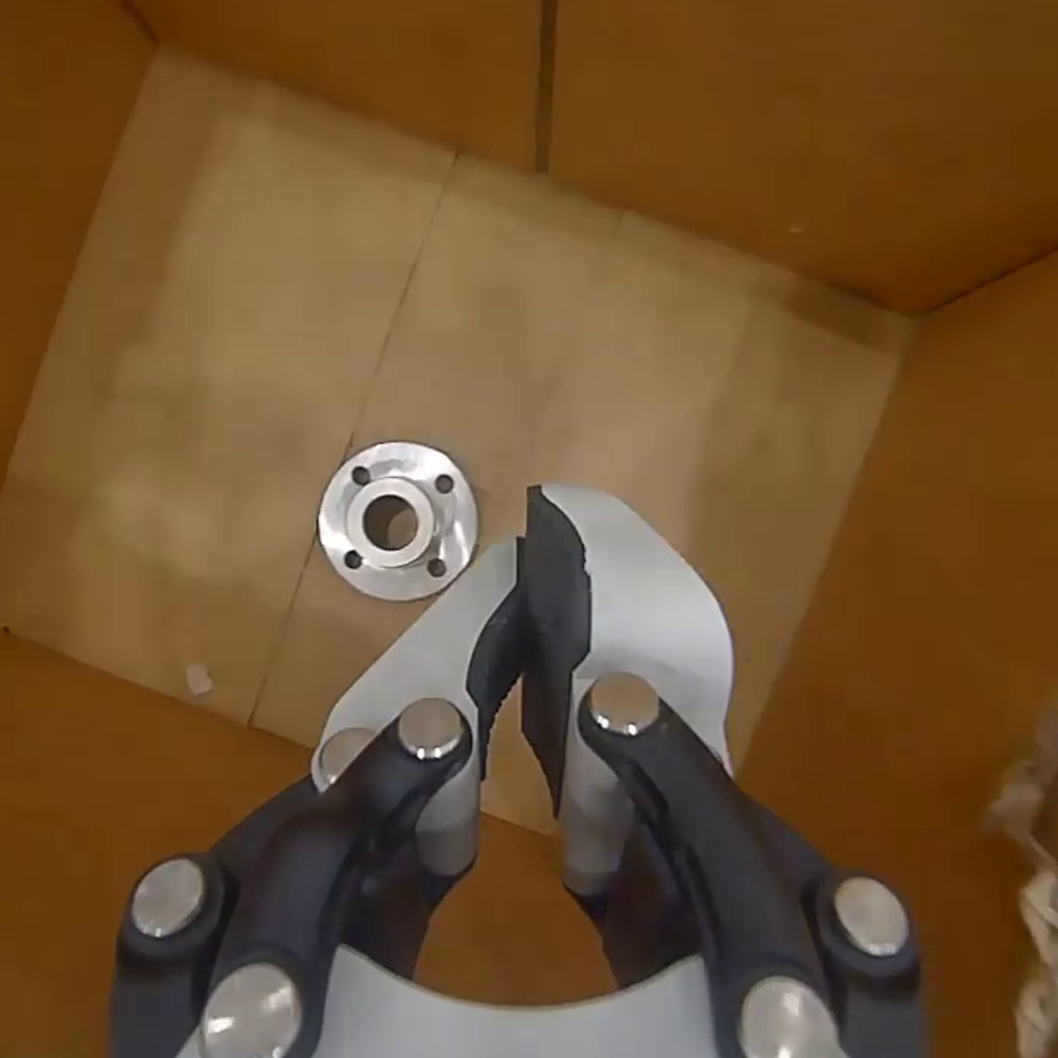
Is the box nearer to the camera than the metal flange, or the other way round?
The box.
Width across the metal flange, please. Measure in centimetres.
5.5 centimeters.
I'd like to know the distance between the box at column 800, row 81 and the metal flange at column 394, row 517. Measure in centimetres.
17.1 centimeters.
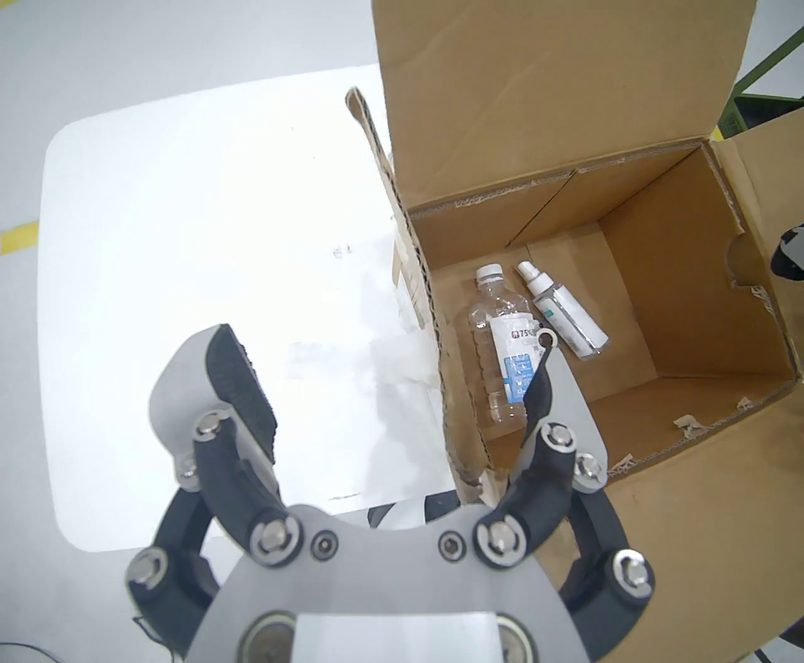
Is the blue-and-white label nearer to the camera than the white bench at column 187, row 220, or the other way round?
The blue-and-white label.
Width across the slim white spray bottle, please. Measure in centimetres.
4.0 centimeters.
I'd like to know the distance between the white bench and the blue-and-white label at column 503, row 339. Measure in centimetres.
42.3 centimeters.
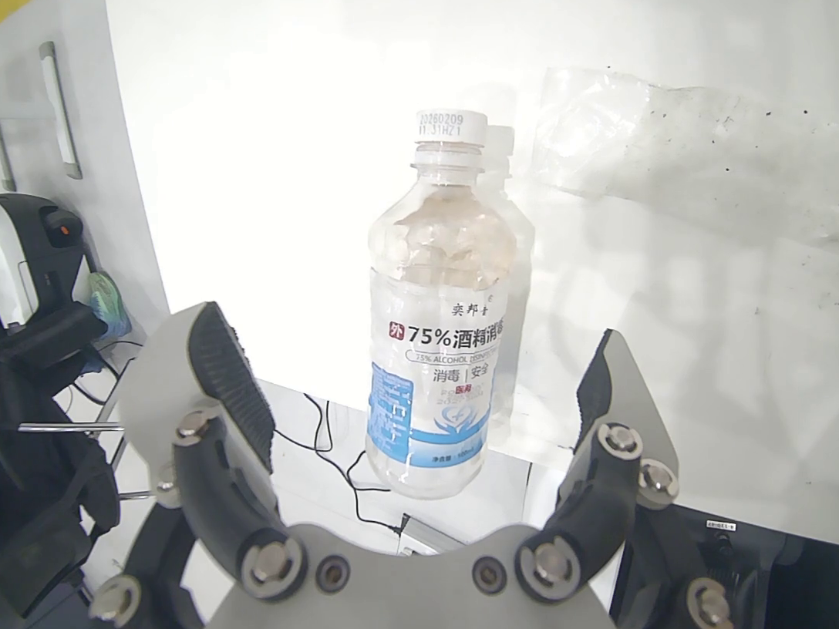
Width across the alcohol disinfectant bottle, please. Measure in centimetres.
5.9 centimeters.
